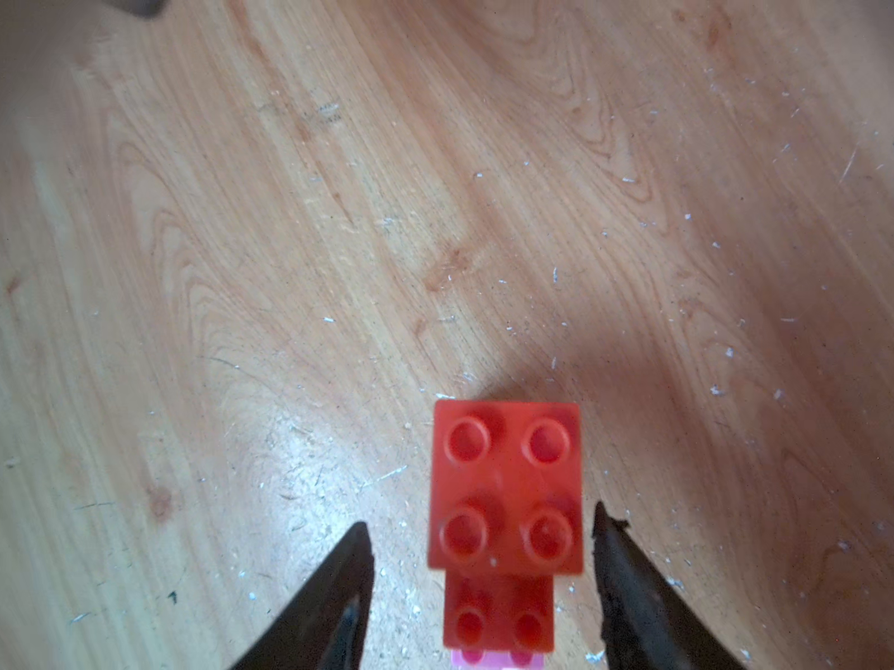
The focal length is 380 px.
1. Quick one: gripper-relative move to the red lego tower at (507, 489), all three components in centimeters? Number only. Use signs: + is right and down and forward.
(+0.5, -1.9, -0.2)
